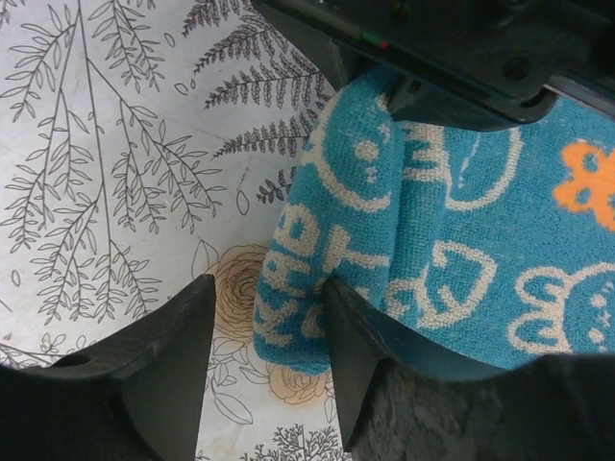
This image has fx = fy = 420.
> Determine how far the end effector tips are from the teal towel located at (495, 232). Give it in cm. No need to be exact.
~10 cm.
